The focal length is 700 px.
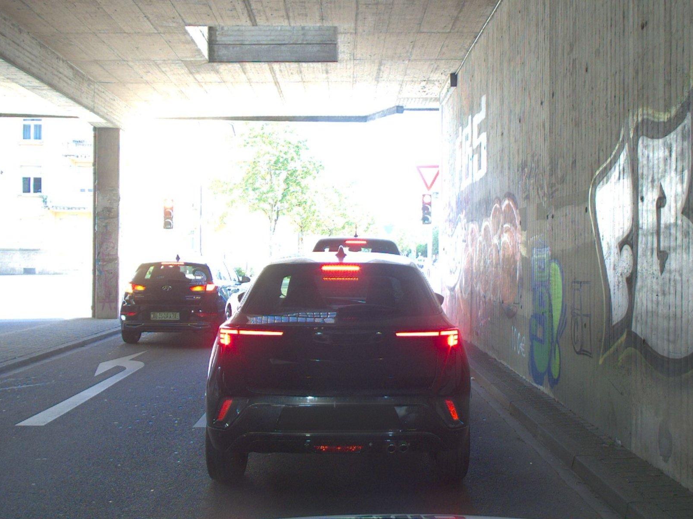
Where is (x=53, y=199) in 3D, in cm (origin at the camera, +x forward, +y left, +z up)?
(4769, 1967, 384)

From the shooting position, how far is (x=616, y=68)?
18.6 feet

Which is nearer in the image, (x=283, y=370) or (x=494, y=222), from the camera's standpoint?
(x=283, y=370)

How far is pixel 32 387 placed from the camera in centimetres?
807

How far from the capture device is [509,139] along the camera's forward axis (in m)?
9.37

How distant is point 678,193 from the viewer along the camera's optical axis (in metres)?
4.62

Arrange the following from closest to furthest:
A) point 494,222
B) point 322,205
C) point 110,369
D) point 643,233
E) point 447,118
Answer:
1. point 643,233
2. point 110,369
3. point 494,222
4. point 447,118
5. point 322,205

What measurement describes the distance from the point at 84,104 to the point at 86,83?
41 centimetres

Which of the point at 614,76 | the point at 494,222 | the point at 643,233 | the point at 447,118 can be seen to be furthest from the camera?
the point at 447,118

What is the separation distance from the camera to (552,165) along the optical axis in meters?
7.31

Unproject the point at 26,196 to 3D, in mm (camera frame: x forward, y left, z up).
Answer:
(47912, 21519, 4080)

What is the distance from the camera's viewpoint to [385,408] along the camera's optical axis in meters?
4.09

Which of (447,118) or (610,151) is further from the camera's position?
(447,118)

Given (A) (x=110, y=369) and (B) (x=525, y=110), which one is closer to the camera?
(B) (x=525, y=110)

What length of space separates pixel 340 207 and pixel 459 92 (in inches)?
2524

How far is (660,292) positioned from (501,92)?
5.50m

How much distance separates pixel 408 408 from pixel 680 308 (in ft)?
6.38

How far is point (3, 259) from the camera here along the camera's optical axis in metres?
47.7

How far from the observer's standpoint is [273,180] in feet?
193

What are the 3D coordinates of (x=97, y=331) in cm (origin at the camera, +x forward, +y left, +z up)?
(1306, 458, -127)

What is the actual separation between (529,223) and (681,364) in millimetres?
3899

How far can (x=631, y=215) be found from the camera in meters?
5.41

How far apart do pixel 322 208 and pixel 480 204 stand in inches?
2004
